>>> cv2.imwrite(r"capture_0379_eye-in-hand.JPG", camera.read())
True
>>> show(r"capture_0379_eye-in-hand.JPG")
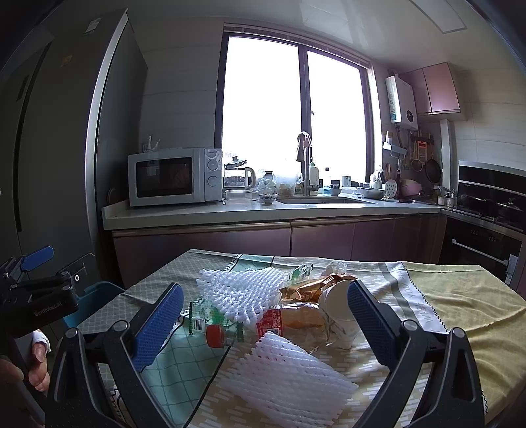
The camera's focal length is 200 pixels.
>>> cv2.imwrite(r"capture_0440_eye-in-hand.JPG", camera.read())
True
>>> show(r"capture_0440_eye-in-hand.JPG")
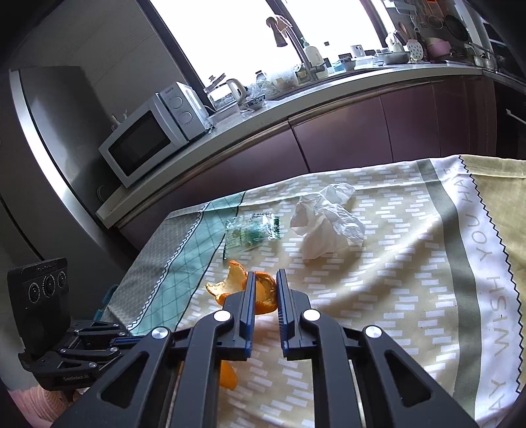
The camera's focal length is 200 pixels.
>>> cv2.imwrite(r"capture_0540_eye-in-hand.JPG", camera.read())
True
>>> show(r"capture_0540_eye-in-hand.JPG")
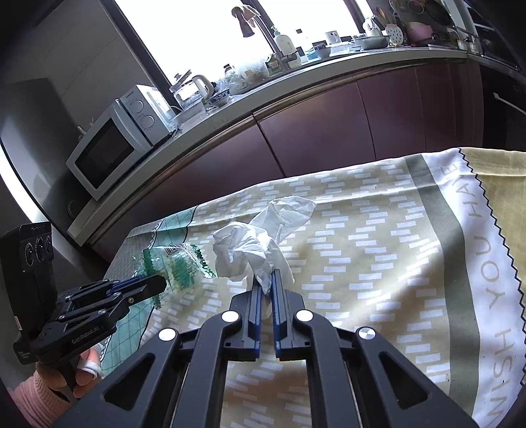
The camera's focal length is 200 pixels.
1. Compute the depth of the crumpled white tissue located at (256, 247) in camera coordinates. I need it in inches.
roughly 4.8 inches
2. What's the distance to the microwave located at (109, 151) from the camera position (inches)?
roughly 21.7 inches
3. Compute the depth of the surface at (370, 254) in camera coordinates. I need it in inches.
roughly 5.1 inches
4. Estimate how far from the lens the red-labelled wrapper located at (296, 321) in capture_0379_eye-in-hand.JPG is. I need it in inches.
roughly 9.8 inches
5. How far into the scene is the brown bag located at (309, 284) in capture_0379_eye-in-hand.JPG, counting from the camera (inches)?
roughly 11.6 inches
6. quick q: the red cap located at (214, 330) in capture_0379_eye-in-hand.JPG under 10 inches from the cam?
yes
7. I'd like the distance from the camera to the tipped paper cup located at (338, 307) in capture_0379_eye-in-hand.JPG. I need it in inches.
roughly 7.8 inches
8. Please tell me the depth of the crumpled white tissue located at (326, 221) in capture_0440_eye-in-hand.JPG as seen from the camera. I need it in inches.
roughly 6.9 inches
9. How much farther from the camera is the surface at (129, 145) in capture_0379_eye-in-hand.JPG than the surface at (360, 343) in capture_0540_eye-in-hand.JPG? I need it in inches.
31.1 inches
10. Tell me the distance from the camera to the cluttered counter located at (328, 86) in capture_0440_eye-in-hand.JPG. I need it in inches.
roughly 18.6 inches
